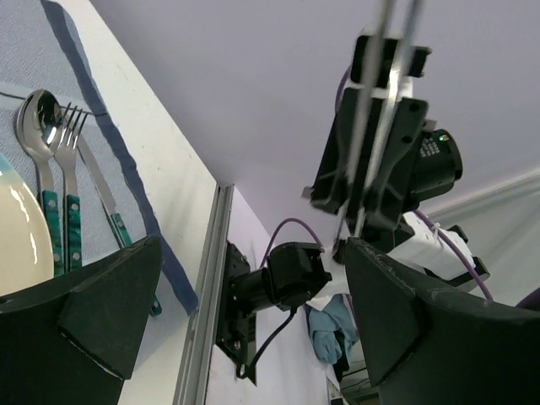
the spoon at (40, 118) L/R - Left.
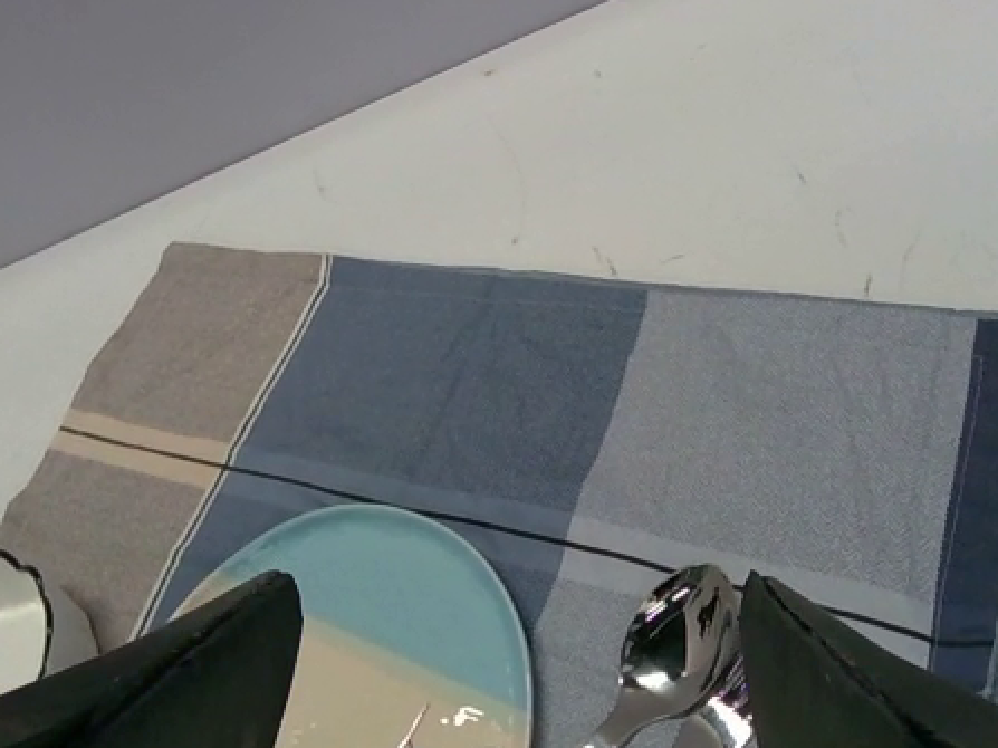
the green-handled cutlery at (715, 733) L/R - Right.
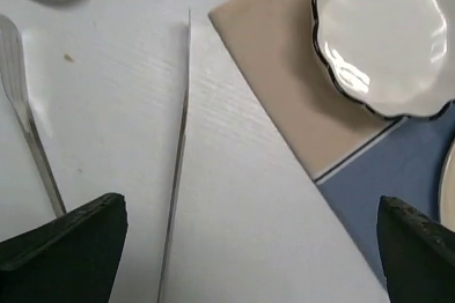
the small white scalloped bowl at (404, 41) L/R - Right.
